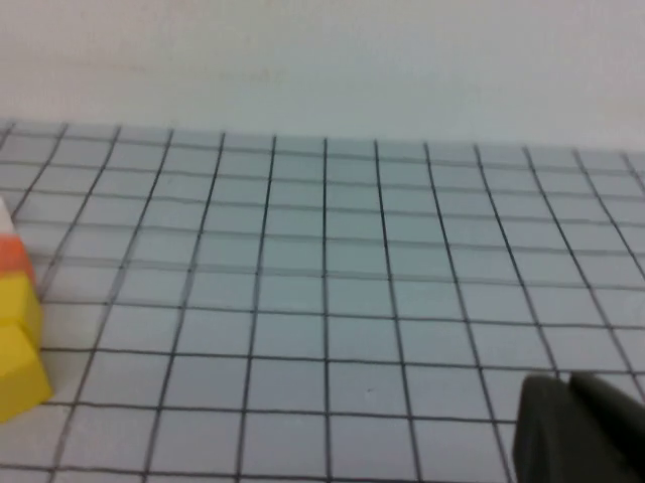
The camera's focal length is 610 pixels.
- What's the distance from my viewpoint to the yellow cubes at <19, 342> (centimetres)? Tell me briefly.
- It's about 34.9 centimeters away.
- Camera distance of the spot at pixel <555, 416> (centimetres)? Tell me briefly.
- About 9.7 centimeters from the camera.
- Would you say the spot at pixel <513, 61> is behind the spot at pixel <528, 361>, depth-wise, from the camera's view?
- yes
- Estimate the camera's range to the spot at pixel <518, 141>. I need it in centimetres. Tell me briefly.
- Maybe 61.9 centimeters.
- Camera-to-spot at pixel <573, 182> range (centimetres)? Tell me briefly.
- 58.8 centimeters, roughly.
